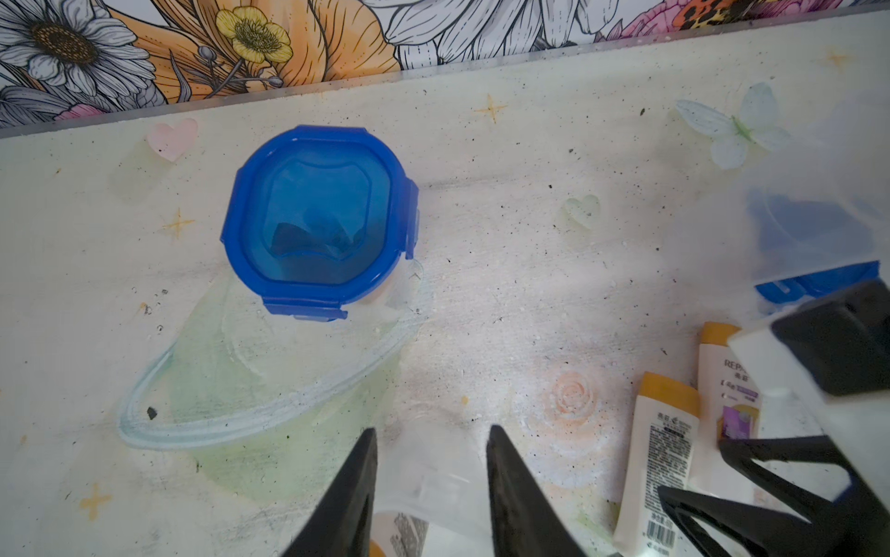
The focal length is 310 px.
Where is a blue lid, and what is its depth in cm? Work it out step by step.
Pixel: (313, 204)
Edges: (245, 283), (392, 153)
Size in pixels = √((392 - 245)² + (283 - 153)²) = 196 px
Physical size ≈ 8.4 cm
Distance = focal length × physical size / size in pixels = 310 × 8.4 / 196 = 13.3 cm
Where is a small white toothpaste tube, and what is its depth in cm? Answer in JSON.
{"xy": [665, 411], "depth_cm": 22.8}
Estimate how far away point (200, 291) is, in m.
0.283
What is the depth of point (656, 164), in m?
0.308
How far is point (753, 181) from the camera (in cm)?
30.1
